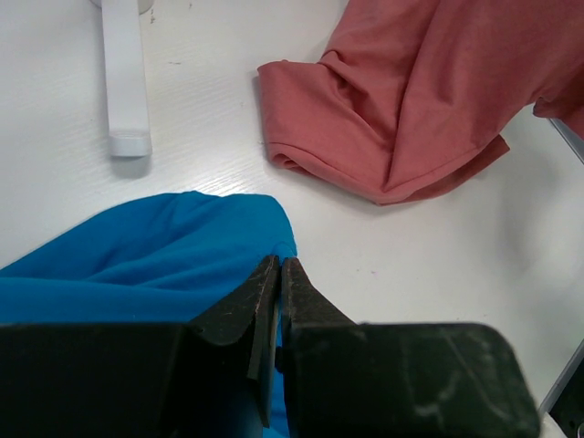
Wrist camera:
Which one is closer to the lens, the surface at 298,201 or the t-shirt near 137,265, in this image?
t-shirt near 137,265

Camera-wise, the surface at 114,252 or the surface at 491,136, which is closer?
surface at 114,252

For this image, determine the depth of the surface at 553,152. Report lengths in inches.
19.3

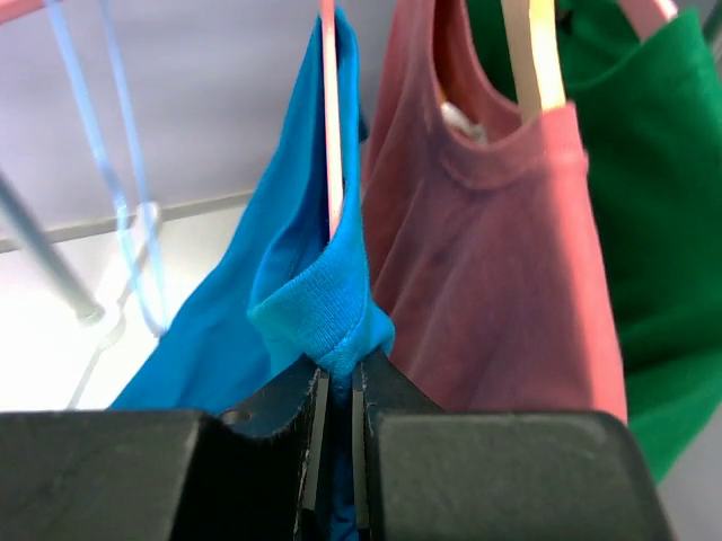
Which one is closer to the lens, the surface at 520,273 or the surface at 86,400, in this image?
surface at 520,273

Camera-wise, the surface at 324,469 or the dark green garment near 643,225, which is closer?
surface at 324,469

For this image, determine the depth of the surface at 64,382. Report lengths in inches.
18.0

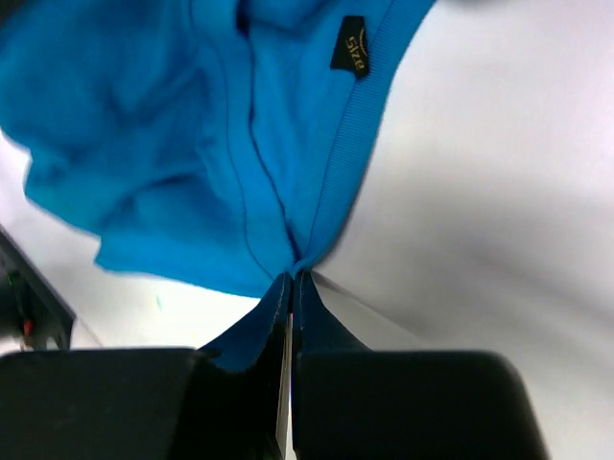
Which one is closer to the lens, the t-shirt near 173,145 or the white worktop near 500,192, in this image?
white worktop

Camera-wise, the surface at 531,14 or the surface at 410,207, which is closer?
surface at 531,14

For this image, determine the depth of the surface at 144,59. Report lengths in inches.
6.8

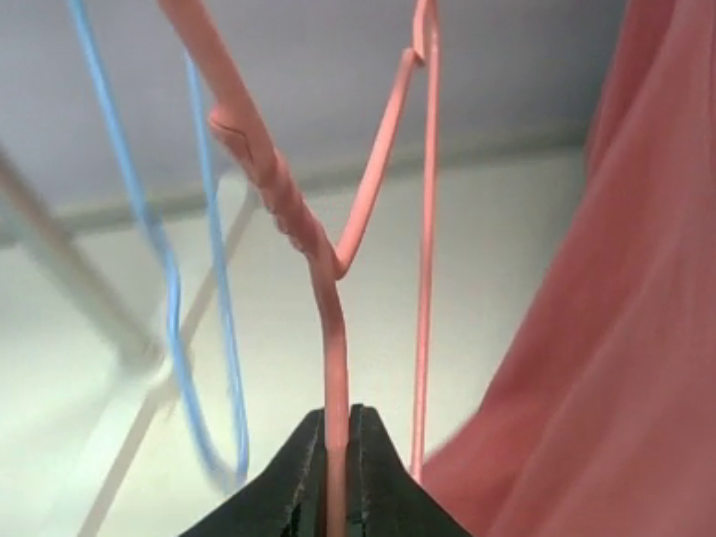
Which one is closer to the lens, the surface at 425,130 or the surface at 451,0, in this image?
surface at 451,0

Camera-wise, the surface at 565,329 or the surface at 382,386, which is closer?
surface at 565,329

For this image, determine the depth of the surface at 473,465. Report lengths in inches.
17.0

